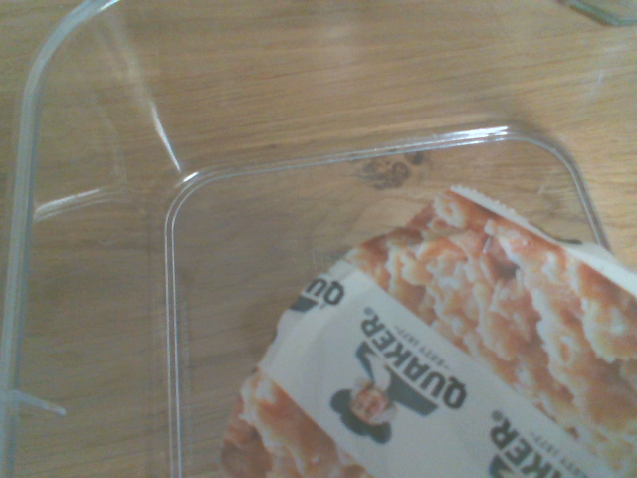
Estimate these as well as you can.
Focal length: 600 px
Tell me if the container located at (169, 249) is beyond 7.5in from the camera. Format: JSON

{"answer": true}

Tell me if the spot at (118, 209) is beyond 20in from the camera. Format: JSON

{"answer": false}

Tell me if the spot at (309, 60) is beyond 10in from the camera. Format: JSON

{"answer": true}

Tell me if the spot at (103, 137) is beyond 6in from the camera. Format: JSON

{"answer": true}

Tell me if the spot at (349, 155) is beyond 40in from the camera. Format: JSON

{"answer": false}

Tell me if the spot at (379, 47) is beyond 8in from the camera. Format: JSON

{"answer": true}

